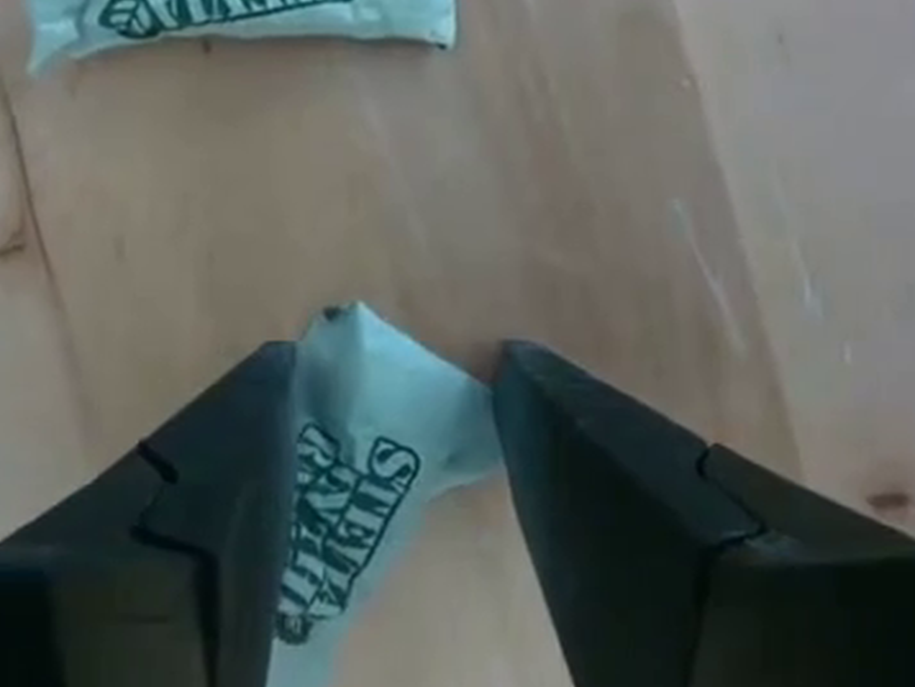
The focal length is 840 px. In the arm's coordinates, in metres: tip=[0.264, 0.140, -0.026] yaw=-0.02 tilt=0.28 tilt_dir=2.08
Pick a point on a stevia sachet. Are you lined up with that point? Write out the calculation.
Stevia sachet: pixel (357, 460)
Spot straight below the gripper: (419, 384)
Error right in the picture ≈ -0.008 m
Error up in the picture ≈ -0.009 m
Picture right, in the arm's axes = (cos(yaw), sin(yaw)) = (cos(-0.02), sin(-0.02)) = (1.000, -0.020)
Picture up, in the arm's axes = (-sin(yaw), cos(yaw)) = (0.020, 1.000)
Move = error right × picture right + error up × picture up = -0.008 × (1.000, -0.020) + (-0.009) × (0.020, 1.000) = (-0.008, -0.009) m
New position = tip + move = (0.264, 0.140) + (-0.008, -0.009) = (0.256, 0.131) m
Distance to move = √((-0.008)² + (-0.009)²) = 0.012 m
Lined up (within 0.02 m)? 0.012 < 0.02, so yes
